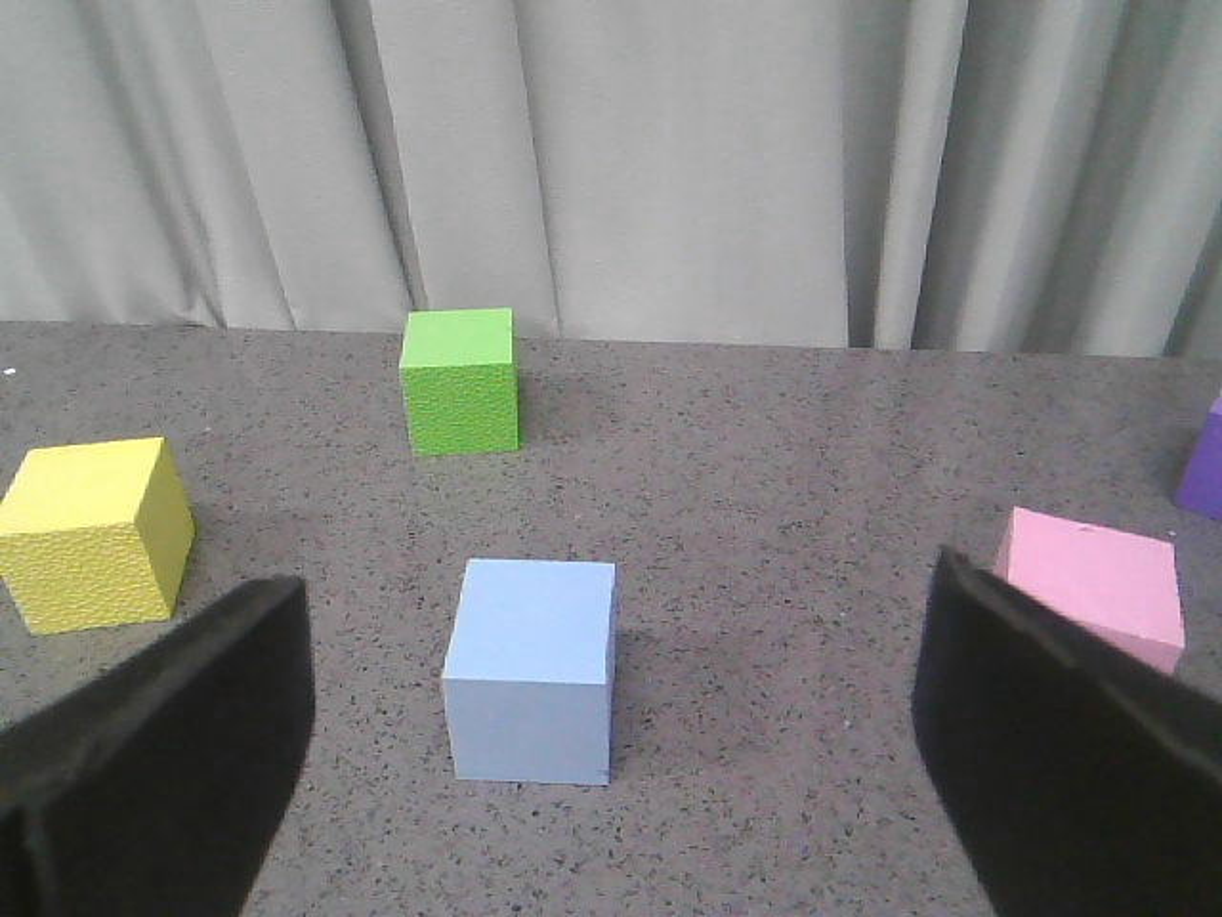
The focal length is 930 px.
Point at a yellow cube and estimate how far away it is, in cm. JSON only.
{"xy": [96, 516], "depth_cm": 40.3}
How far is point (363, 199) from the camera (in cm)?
59.7
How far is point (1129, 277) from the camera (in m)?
0.605
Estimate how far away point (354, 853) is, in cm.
34.4
